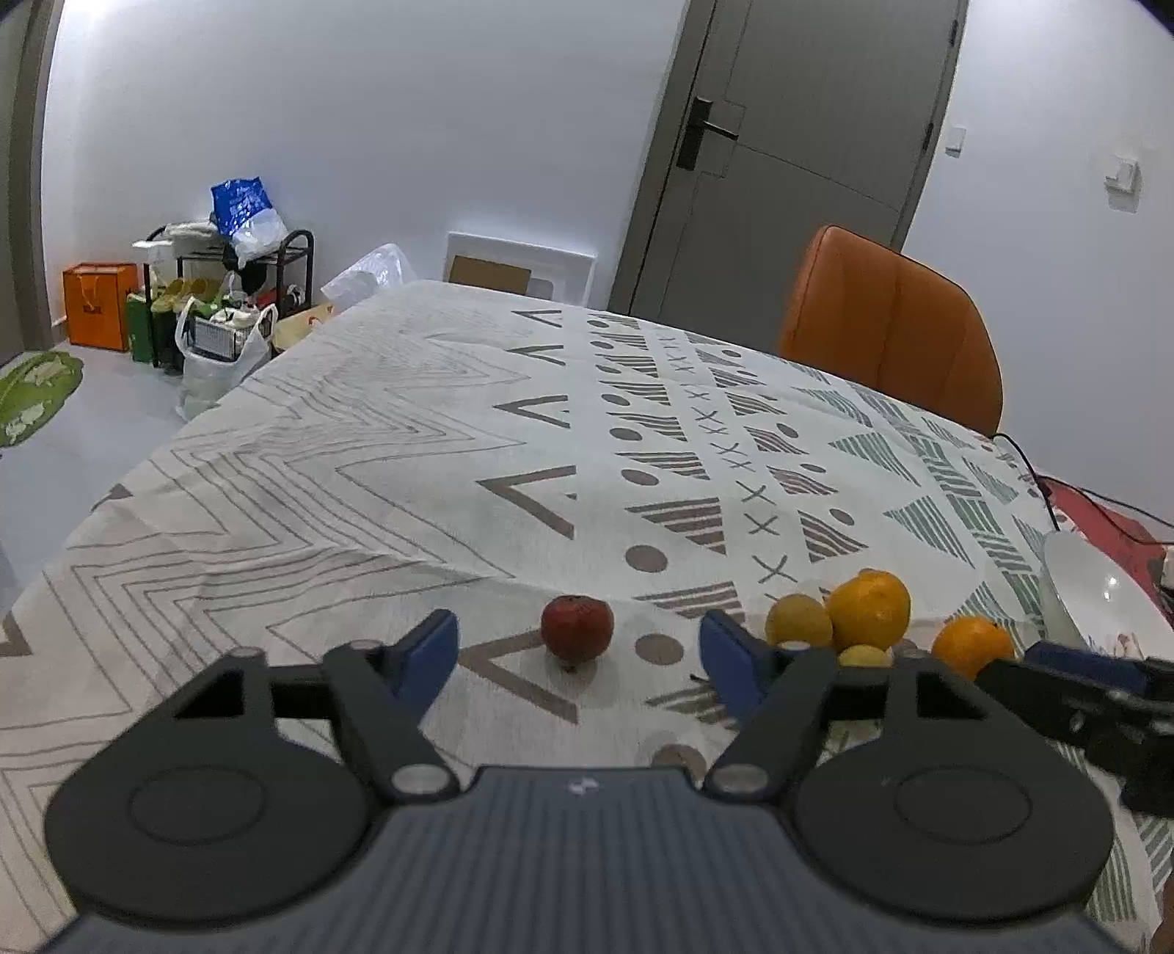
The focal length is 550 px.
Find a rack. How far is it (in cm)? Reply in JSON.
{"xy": [291, 249], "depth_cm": 145.1}
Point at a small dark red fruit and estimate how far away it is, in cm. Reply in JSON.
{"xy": [577, 624], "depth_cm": 17.0}
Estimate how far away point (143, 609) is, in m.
0.139
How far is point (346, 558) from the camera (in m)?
0.186
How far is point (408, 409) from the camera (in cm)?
27.8
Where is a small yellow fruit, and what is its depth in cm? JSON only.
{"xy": [797, 617], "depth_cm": 19.2}
